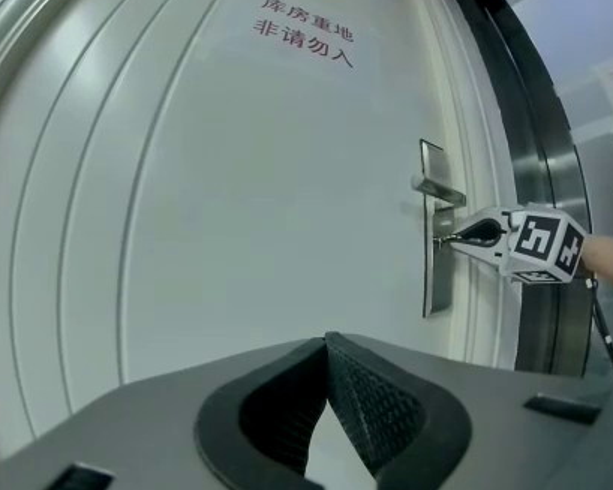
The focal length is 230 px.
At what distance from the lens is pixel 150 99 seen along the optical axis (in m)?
0.222

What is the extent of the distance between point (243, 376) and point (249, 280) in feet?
0.622

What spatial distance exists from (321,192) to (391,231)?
0.426 ft

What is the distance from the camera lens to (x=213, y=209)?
0.816ft

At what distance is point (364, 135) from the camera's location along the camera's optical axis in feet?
1.086

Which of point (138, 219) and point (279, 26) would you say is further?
point (279, 26)

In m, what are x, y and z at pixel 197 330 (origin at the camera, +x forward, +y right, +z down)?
(0.234, -0.122, 0.095)

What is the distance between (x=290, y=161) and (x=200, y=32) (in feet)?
0.838

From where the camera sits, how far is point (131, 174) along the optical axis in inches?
8.51

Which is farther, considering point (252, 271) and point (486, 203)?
point (486, 203)

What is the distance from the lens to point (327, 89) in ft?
1.024

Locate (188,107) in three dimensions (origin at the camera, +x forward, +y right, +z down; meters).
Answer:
(0.239, -0.152, -0.170)

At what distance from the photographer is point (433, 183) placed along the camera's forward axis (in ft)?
0.936

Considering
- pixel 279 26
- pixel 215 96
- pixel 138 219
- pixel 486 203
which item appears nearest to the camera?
pixel 138 219

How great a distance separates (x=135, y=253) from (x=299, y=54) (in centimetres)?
37.2

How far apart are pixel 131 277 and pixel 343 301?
257 mm

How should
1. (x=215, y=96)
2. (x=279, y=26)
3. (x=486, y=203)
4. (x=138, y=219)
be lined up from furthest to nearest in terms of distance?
(x=486, y=203), (x=279, y=26), (x=215, y=96), (x=138, y=219)

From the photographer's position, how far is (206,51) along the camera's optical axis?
0.809 ft

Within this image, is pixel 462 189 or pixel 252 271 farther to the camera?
pixel 462 189

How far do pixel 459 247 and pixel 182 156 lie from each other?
419 mm

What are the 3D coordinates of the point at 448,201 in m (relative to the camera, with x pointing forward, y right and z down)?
(0.312, 0.225, -0.067)

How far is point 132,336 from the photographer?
0.209 meters

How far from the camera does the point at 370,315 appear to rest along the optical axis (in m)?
0.312
